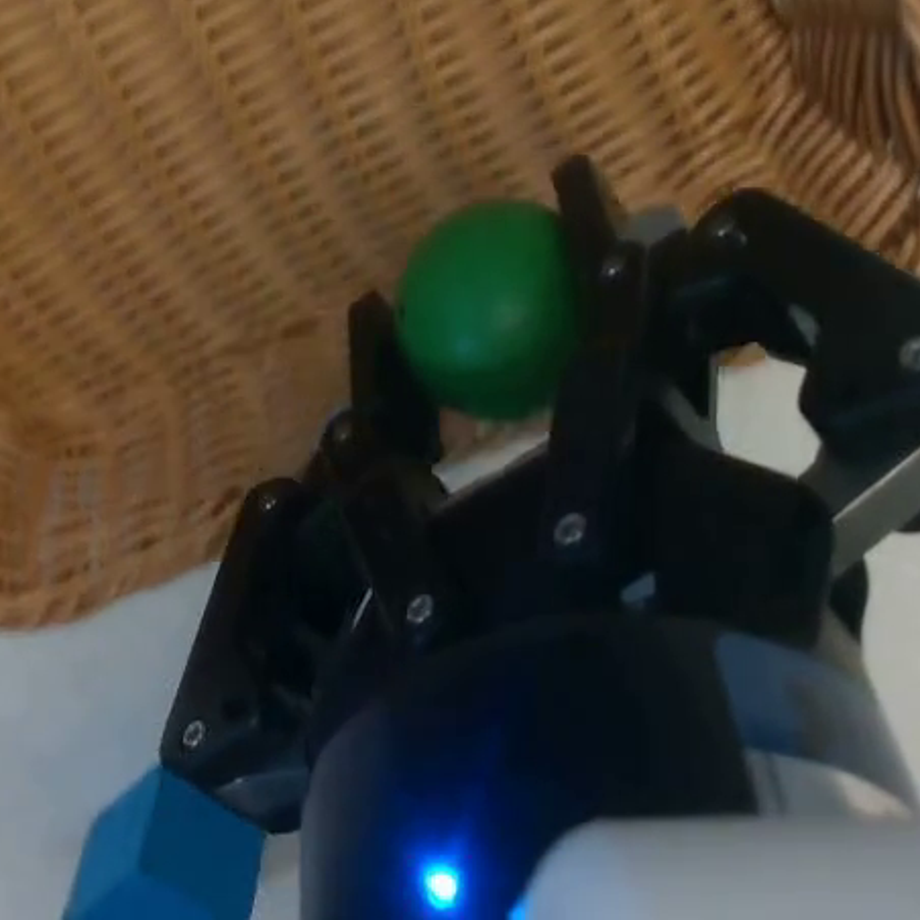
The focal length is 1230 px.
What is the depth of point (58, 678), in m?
0.44
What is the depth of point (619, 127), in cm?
31.4
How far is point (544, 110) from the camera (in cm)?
31.2
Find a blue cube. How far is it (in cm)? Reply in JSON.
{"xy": [167, 853], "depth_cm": 43.1}
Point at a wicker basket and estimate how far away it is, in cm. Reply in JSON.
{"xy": [45, 208], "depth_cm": 33.3}
